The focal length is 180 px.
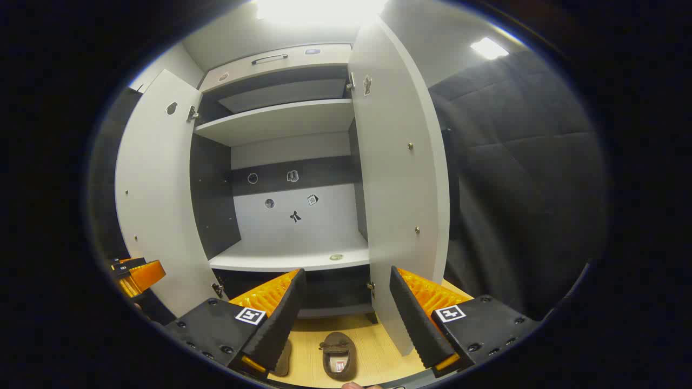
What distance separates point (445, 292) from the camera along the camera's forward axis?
3.40 inches

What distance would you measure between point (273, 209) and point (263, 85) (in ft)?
1.792

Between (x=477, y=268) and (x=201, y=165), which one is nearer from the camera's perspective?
(x=201, y=165)

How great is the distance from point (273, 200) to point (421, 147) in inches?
24.31

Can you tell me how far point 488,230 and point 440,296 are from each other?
0.899 metres

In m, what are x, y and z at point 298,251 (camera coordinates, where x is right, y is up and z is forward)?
(-0.143, -0.177, 0.474)

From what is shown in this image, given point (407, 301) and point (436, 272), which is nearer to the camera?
point (407, 301)

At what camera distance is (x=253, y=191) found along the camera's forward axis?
62.3 centimetres

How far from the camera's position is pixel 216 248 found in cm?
41.6

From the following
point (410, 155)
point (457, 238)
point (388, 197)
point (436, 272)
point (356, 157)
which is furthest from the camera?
point (457, 238)

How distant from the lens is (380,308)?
1.047 feet

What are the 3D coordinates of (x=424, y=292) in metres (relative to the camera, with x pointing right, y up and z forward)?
(0.053, -0.073, 0.095)

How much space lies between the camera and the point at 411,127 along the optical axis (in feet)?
0.466

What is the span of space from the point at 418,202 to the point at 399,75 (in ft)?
0.501

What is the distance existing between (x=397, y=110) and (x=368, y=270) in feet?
1.500

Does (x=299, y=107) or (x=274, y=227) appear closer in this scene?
(x=299, y=107)

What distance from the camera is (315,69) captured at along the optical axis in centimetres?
40.1

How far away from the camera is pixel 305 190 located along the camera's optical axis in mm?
650

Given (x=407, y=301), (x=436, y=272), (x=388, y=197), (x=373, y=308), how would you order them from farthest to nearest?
(x=373, y=308) > (x=388, y=197) > (x=436, y=272) > (x=407, y=301)

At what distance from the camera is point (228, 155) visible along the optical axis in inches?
22.89

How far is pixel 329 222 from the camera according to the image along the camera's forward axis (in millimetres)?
666

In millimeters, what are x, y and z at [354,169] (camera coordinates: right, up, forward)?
(29, 122, 623)

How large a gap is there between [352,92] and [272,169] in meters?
0.448
